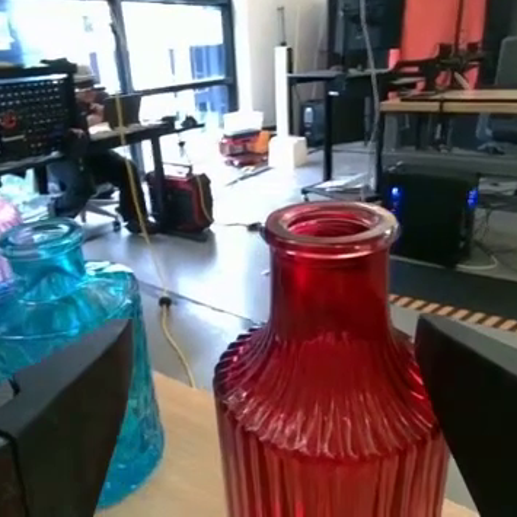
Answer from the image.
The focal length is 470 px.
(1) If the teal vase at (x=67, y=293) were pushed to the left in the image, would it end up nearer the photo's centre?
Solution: no
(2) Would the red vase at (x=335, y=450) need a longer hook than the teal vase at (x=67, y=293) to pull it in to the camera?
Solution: no
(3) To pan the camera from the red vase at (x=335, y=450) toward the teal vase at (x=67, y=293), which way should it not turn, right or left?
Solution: right
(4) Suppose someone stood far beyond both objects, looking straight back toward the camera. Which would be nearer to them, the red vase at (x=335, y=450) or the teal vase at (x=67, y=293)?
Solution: the teal vase
